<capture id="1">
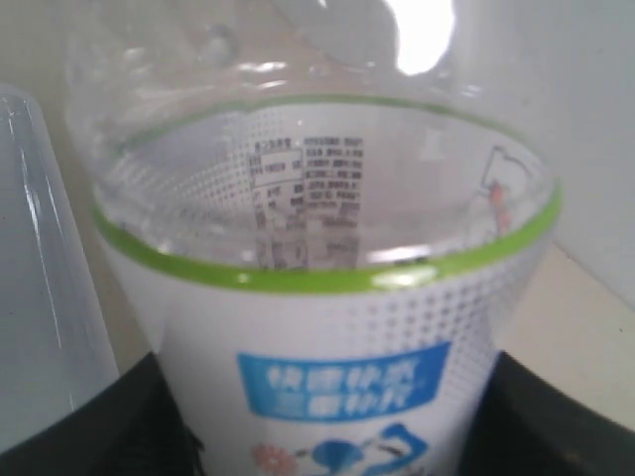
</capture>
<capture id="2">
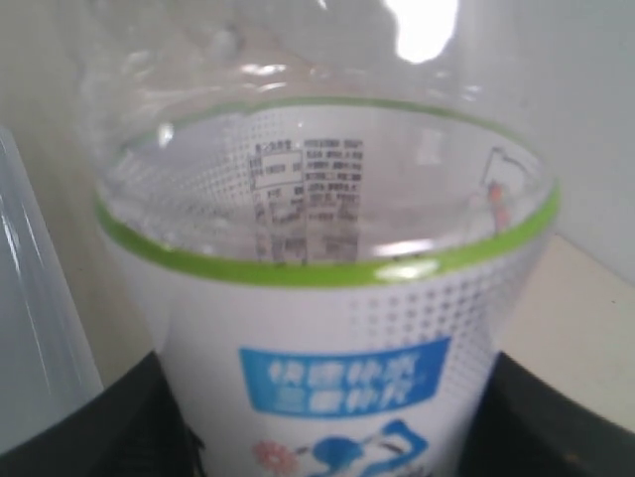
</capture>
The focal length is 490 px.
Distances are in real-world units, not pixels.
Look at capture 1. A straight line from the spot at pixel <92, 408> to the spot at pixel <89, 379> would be 13 cm long.
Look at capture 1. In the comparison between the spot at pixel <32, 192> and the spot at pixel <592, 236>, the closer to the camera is the spot at pixel <32, 192>.
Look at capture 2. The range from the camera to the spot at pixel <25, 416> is 18 cm.
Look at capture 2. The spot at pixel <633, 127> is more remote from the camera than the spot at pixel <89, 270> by 7 cm.
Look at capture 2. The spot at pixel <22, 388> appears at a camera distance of 19 cm.
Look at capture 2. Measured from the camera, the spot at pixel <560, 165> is 35 cm away.
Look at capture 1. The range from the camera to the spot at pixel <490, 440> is 8 cm.
